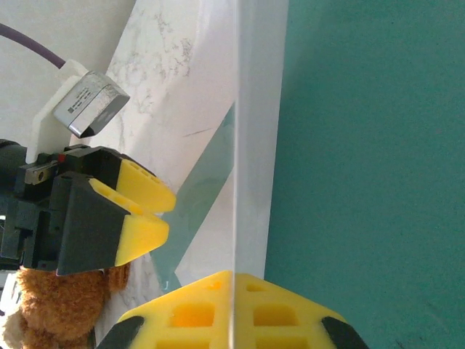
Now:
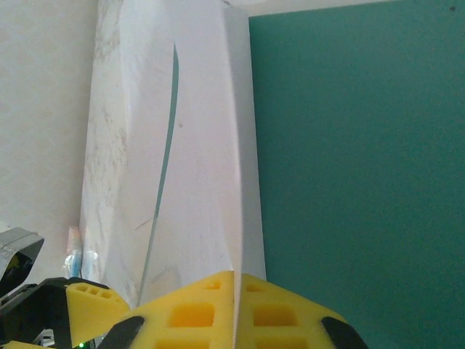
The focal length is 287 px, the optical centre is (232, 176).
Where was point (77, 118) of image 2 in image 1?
[113, 18]
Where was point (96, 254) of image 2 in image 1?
hidden
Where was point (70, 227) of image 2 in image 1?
hidden
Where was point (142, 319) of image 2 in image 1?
on the gripper
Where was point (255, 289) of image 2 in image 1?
on the gripper
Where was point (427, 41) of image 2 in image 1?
out of view
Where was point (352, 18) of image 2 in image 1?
out of view
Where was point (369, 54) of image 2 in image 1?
out of view
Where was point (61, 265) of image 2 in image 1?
hidden
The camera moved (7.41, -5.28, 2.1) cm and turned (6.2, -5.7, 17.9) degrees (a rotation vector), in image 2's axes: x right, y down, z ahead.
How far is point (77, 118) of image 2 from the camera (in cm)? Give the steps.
Match in image 1: (113, 18)
Lens distortion: small
With the camera's turn undone = (113, 18) rotated by (-6.2, 5.7, -17.9) degrees = (115, 97)
Shift in x = 115 - 77 = 38 px
Pixels from centre = 115 - 232 = -117 px
Depth = (focal length * move right - pixels from centre * move ahead) / shift = (287 * 7.41 - (-117) * 2.1) / 38 = (2126.67 - (-245.7)) / 38 = 2372.37 / 38 = 62.4 cm
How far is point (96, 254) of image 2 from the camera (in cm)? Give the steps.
Match in image 1: hidden, so can't triangulate
Depth by eye: about 49.1 cm
